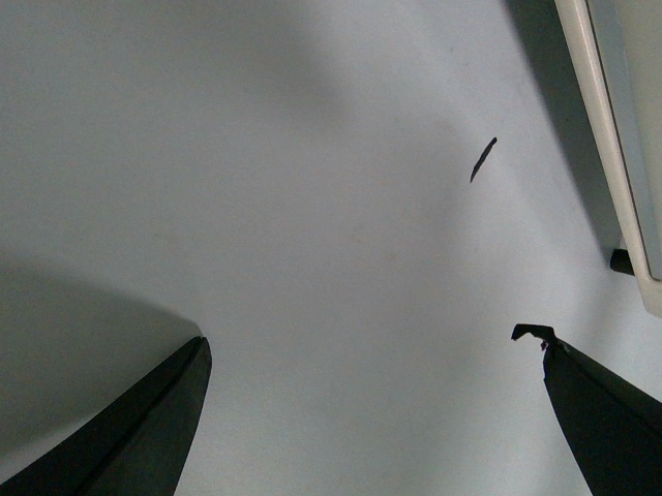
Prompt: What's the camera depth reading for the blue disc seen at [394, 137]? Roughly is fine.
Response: This image doesn't seem to have a blue disc in it.

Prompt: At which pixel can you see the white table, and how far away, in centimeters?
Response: [260, 186], 10 centimetres

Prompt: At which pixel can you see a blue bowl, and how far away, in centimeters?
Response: I can't answer that: there isn't a blue bowl in the photo.

